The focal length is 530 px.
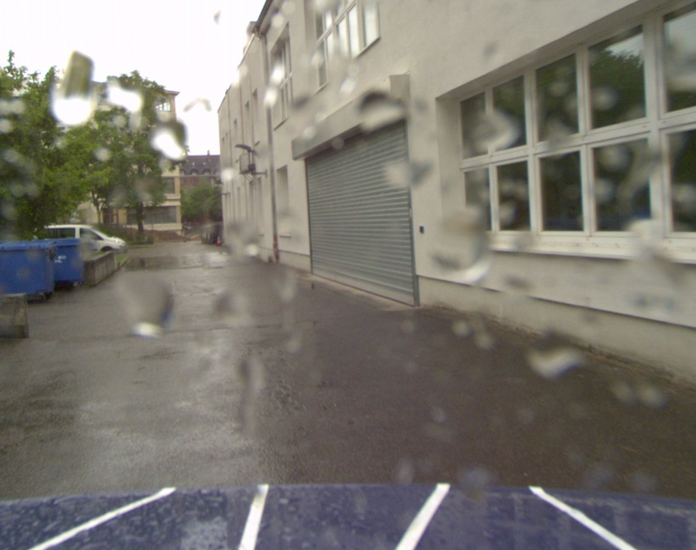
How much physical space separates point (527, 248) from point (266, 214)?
45.4 ft

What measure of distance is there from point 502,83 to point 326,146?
554 cm

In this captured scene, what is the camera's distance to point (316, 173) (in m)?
13.6

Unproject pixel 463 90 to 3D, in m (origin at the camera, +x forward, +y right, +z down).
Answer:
(7.17, 1.48, -2.44)

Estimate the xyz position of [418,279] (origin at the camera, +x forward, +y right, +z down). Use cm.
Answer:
(887, 105, 4)

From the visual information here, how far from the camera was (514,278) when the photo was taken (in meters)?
6.52

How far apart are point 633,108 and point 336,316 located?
557 centimetres

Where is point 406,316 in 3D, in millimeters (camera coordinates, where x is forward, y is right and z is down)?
(8293, 795, 594)

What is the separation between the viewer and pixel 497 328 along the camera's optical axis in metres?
7.03

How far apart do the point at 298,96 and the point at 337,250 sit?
4.99m

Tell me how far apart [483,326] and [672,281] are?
112 inches

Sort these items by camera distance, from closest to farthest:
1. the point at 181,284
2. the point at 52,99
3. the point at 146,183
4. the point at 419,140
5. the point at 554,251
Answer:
1. the point at 554,251
2. the point at 419,140
3. the point at 181,284
4. the point at 52,99
5. the point at 146,183

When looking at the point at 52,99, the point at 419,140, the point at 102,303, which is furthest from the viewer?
the point at 52,99

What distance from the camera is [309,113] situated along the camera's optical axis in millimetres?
13752

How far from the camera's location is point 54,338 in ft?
25.4

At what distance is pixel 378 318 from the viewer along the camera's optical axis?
8.29 metres

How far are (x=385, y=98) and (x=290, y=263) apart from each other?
387 inches

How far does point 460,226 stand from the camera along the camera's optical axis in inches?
316

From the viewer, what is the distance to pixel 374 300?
1037cm

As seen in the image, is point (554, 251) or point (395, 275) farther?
point (395, 275)

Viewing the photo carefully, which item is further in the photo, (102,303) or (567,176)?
(102,303)

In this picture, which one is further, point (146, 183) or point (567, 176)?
point (146, 183)

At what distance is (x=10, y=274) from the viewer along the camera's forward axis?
1023cm
